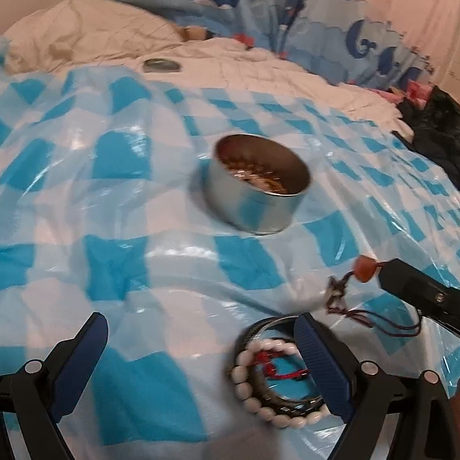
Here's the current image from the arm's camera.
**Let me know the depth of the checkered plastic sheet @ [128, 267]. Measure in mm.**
Somewhere near 174 millimeters.

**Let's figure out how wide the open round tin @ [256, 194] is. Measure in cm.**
Around 8.7 centimeters across.

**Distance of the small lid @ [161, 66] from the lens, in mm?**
Estimated at 513 millimeters.

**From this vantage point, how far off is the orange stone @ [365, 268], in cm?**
I'd say 12.4 centimeters.

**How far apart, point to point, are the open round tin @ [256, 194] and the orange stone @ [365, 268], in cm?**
Approximately 10.0 centimeters.

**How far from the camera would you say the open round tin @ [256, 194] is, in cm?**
The camera is 19.0 centimeters from the open round tin @ [256, 194].

